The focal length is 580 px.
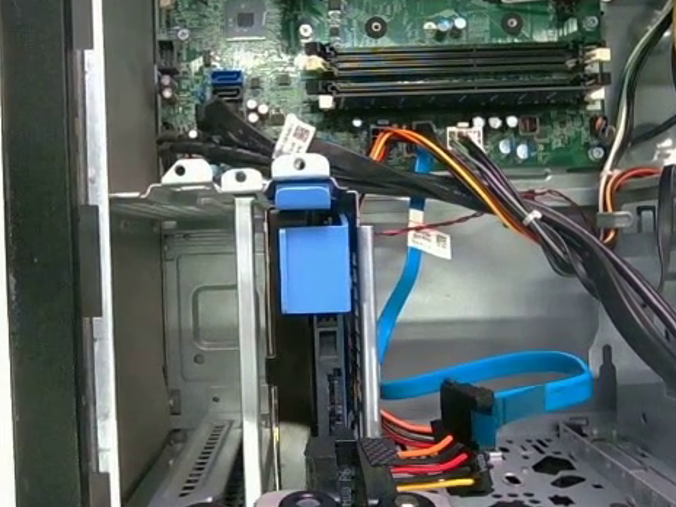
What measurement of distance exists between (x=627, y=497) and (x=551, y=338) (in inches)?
4.13

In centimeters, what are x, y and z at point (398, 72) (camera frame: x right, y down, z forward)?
(3.2, -9.7, 30.8)

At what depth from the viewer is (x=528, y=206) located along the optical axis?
265mm

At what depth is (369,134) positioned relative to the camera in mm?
313

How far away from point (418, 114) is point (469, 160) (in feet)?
0.16

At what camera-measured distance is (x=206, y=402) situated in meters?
0.32

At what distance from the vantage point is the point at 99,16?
0.529ft

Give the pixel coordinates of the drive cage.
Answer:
(204, 324)

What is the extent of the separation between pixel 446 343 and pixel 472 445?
0.16m

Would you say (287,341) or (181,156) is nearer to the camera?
(287,341)

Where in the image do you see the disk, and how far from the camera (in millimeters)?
(321, 338), 180 millimeters

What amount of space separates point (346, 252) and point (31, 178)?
0.09 metres

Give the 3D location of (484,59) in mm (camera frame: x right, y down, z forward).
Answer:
(79, -105, 313)

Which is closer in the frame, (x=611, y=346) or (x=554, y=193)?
(x=611, y=346)

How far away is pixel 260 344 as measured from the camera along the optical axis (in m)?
0.18

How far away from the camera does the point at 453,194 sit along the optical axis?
26.9 centimetres

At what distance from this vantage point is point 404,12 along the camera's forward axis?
0.32m

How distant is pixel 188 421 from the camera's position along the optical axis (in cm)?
32.1

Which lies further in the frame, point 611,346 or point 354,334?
point 611,346
